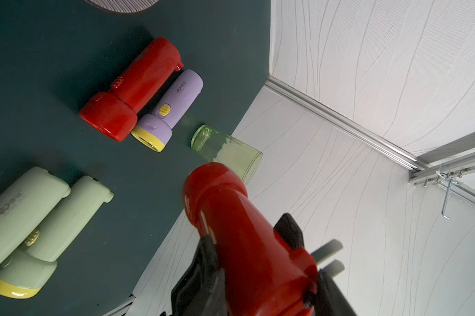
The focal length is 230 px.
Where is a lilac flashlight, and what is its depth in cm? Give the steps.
Pixel: (152, 130)
Endpoints: (144, 144), (193, 71)
Size in the image = √((193 − 144)² + (144 − 71)²) = 88 px
Physical size ≈ 12.0 cm
Depth = focal length × physical size / size in the image = 230 × 12.0 / 88 = 31.4 cm
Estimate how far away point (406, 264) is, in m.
0.667
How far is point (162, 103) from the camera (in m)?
0.319
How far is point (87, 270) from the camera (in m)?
0.381
